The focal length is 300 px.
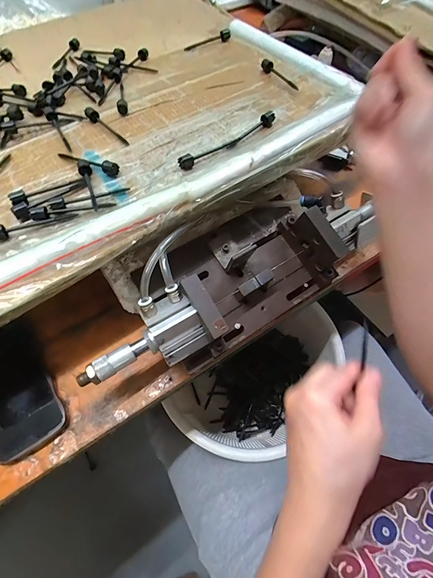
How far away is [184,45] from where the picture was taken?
54.7 cm

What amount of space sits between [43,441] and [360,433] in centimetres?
32.4

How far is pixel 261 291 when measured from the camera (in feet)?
1.30

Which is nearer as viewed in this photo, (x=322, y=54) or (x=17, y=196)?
(x=17, y=196)

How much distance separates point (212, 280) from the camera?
0.40 meters

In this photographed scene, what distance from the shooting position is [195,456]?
1.714 feet

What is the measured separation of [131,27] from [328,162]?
471 mm

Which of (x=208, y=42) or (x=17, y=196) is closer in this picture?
(x=17, y=196)

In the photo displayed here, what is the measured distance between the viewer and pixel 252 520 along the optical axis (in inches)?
16.07

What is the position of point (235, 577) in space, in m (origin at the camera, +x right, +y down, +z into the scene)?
(0.024, 0.371, 0.386)

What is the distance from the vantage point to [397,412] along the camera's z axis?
466 mm

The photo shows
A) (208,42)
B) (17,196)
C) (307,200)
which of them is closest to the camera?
(17,196)

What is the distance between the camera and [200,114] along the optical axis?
0.42 meters

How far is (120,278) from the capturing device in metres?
0.39

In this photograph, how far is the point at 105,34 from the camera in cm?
58.6

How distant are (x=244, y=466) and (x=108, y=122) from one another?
1.816 feet

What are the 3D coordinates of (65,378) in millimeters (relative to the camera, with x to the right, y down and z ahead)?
(-188, 111, 374)

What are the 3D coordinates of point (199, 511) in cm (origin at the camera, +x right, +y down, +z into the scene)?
(-2.6, 34.0, 46.0)

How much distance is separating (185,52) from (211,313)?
0.50 m

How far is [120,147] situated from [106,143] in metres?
0.02

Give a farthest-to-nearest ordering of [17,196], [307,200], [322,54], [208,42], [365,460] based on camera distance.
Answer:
[322,54]
[208,42]
[307,200]
[17,196]
[365,460]

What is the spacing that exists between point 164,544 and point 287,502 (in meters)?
0.86

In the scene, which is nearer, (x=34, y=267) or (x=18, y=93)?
(x=34, y=267)
